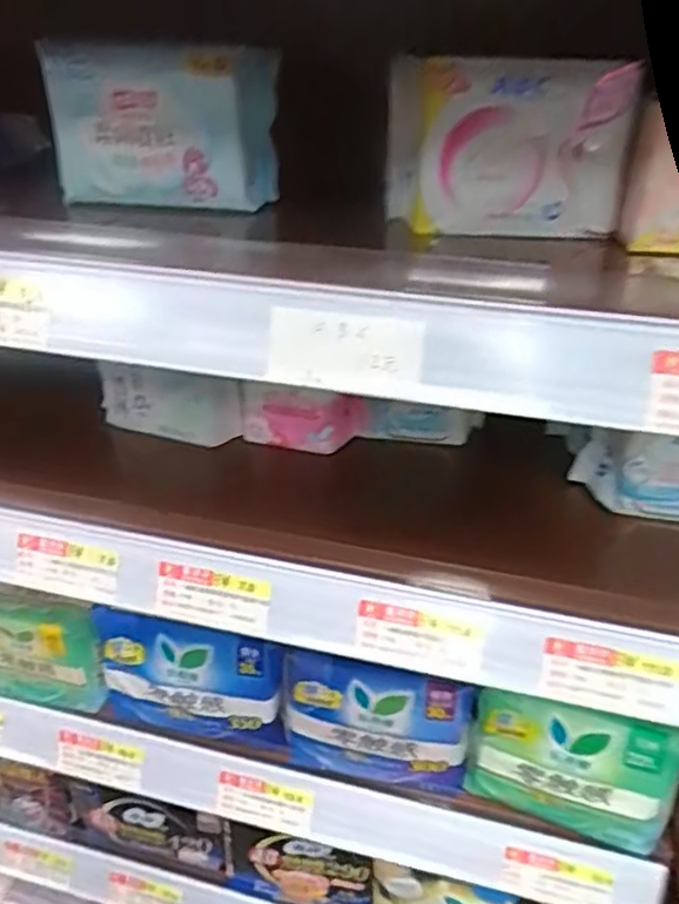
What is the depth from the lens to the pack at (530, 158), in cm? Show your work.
Edges: (388, 147), (628, 147)
Actual span across the line of sight ≈ 12.3 cm
Span in pixels = 628 - 388 = 240 px
Focal length ≈ 710 px
Distance from the camera = focal length × actual span / span in pixels = 710 × 12.3 / 240 = 36.4 cm
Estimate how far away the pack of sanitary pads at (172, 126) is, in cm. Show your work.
Edges: (49, 116), (275, 116)
Actual span across the line of sight ≈ 12.7 cm
Span in pixels = 275 - 49 = 226 px
Distance from the camera = focal length × actual span / span in pixels = 710 × 12.7 / 226 = 39.9 cm
